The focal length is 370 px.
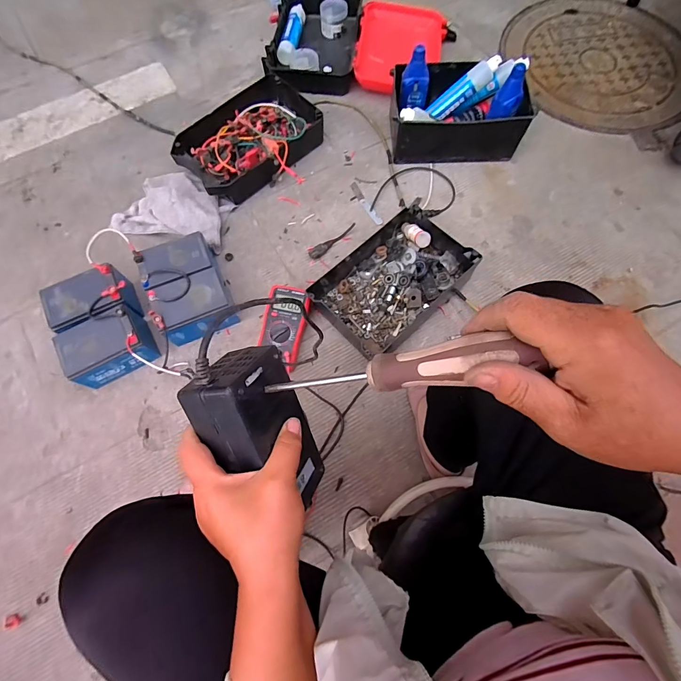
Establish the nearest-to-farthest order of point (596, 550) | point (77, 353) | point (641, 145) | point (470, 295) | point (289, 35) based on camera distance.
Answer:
point (596, 550) < point (77, 353) < point (470, 295) < point (641, 145) < point (289, 35)

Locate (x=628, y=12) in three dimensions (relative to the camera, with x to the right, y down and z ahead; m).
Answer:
(0.928, -1.055, 1.184)

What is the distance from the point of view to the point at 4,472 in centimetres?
72.7

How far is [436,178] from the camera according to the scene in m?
0.965

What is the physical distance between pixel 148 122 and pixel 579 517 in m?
1.313

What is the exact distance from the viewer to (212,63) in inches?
44.13

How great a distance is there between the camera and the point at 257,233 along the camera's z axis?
0.921 meters

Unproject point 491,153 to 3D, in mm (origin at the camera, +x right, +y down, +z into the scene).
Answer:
(397, -493, 968)

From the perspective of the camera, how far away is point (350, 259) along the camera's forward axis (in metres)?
0.844

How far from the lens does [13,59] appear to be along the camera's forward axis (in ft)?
3.688

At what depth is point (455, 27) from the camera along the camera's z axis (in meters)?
1.174

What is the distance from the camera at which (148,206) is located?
2.975ft

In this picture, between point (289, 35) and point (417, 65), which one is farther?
point (289, 35)

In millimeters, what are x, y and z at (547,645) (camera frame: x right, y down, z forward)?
(131, 193, 233)

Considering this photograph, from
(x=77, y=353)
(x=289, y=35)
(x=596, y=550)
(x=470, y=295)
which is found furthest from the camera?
(x=289, y=35)

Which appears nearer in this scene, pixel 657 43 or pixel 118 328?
pixel 118 328

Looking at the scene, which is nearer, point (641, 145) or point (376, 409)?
point (376, 409)

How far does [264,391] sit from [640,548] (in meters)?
0.362

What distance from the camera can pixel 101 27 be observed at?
1.208m

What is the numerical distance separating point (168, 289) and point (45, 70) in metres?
0.969

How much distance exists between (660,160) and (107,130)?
59.10 inches

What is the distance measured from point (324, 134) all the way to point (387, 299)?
54.1 cm

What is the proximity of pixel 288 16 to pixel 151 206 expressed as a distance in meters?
0.770
